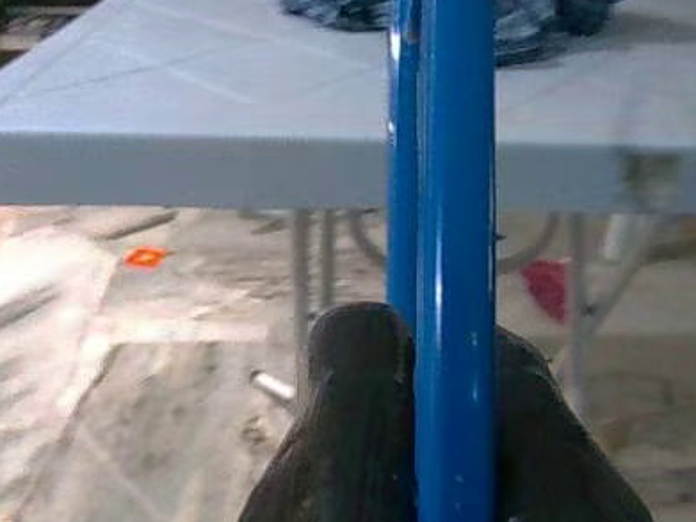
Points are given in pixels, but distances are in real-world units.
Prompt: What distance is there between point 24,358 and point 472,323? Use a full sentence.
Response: The actual distance between point 24,358 and point 472,323 is close to 56.7 inches.

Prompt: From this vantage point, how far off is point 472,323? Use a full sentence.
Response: From where the picture was taken, point 472,323 is about 2.5 inches away.

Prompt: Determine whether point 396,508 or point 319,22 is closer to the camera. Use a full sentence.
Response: Out of point 396,508 and point 319,22, closest to the camera is point 396,508.

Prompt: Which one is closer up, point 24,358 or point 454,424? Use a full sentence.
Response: In this photo, of point 24,358 and point 454,424, the one closer to the camera is point 454,424.

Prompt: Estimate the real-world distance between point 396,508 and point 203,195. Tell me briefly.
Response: distance from point 396,508 to point 203,195 is roughly 13.2 inches

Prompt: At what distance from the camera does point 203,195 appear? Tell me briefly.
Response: The range from the camera to point 203,195 is 15.0 inches.

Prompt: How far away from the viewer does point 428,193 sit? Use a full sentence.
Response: In this image, the depth of point 428,193 is roughly 2.7 inches.

